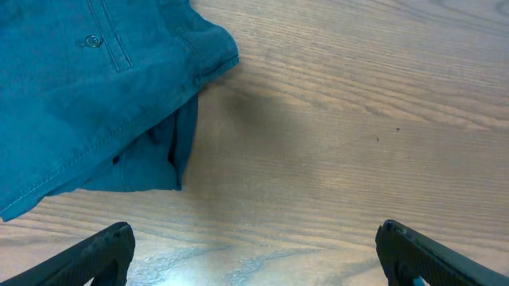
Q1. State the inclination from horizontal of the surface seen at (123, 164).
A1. 26 deg.

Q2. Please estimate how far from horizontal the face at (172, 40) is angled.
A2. 37 deg.

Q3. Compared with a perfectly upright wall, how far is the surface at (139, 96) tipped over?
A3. 44 deg.

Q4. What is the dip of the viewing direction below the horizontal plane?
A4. 70 deg.

